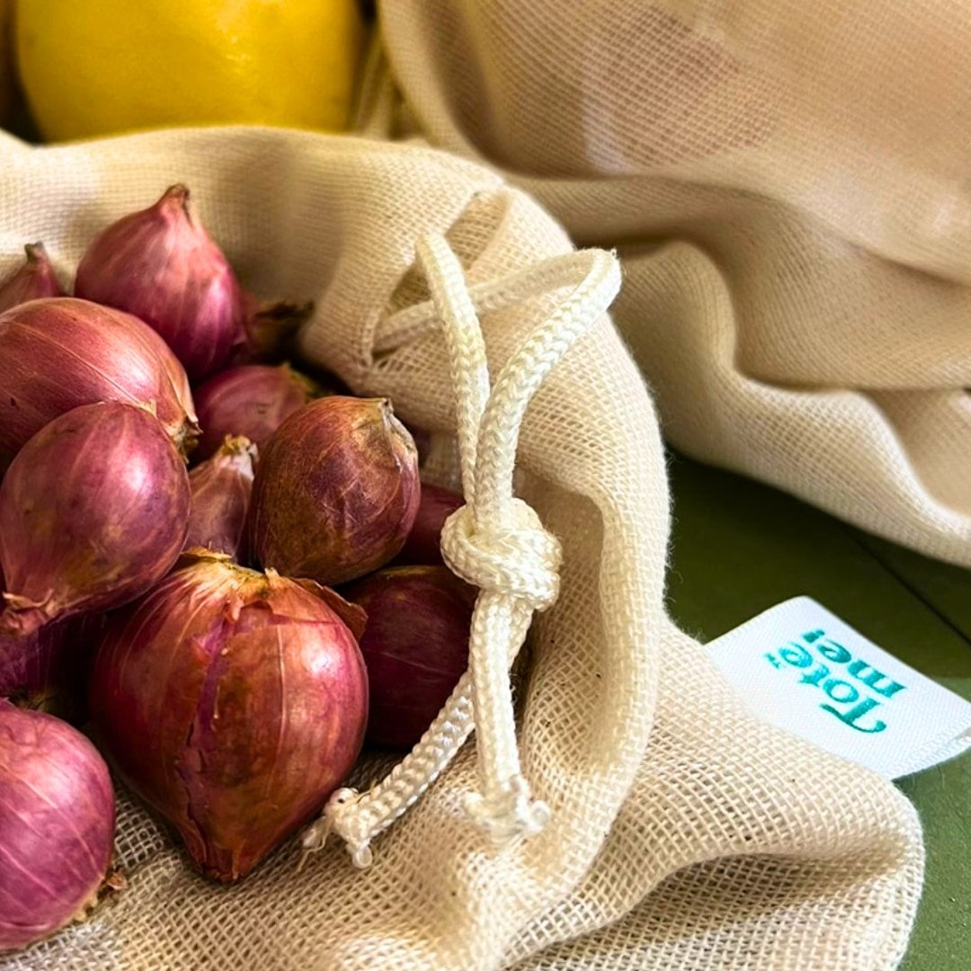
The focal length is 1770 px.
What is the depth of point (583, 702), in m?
0.24
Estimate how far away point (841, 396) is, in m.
0.33
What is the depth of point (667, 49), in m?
0.32
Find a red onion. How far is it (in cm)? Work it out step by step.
Location: (230, 707)
Edge pixels: (213, 558), (251, 867)
Apparent size = √((251 - 213)² + (867 - 558)²) = 311 px
Real size ≈ 4.0 cm
Depth = focal length · real size / apparent size = 1770 · 4.0 / 311 = 22.8 cm
